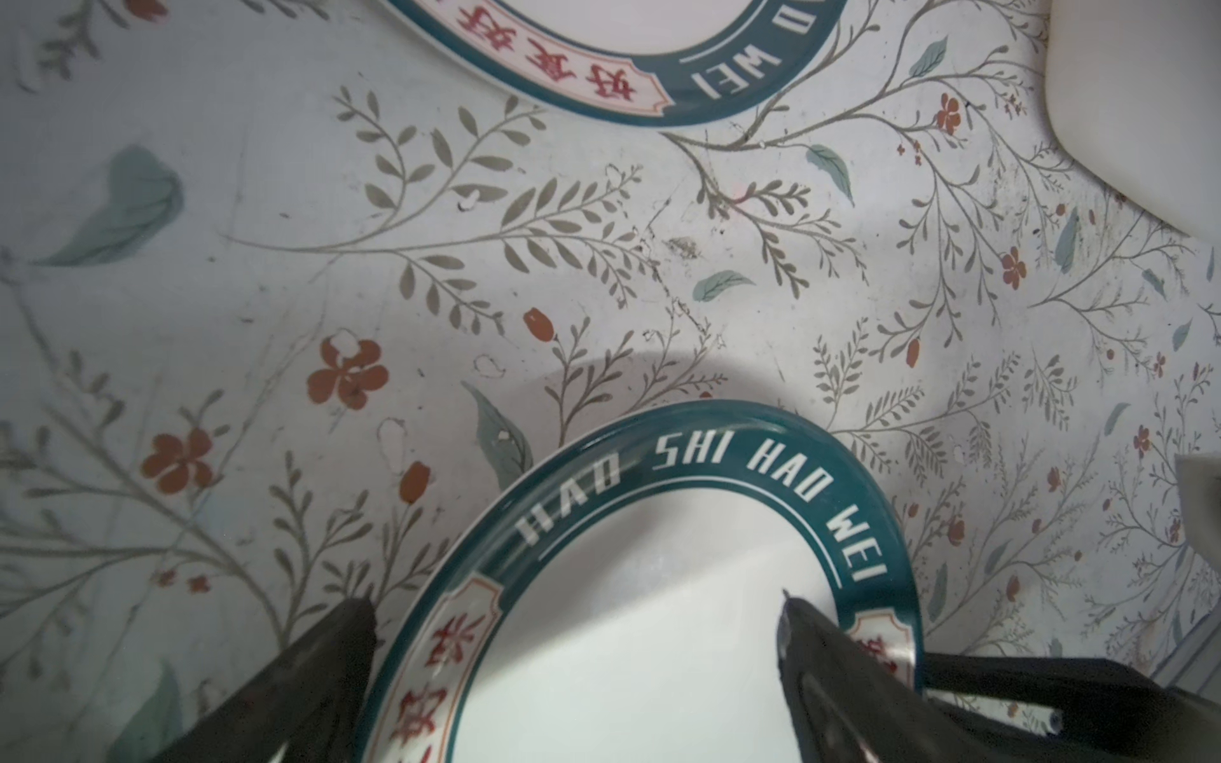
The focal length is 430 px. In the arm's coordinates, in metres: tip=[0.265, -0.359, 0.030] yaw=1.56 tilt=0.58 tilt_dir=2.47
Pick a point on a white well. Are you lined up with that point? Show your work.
White well: pixel (575, 604)
Where the gripper would land: (555, 580)
Error right in the picture ≈ 0.007 m
Error up in the picture ≈ -0.008 m
Picture right, in the arm's axes = (cos(yaw), sin(yaw)) = (cos(1.56), sin(1.56)) = (0.011, 1.000)
Picture up, in the arm's axes = (-sin(yaw), cos(yaw)) = (-1.000, 0.011)
Move = error right × picture right + error up × picture up = 0.007 × (0.011, 1.000) + (-0.008) × (-1.000, 0.011) = (0.008, 0.007) m
Goal = tip + move = (0.265, -0.359) + (0.008, 0.007) = (0.273, -0.352) m
Length of the move = √(0.008² + 0.007²) = 0.011 m
Lined up (within 0.02 m)? 0.011 < 0.02, so yes
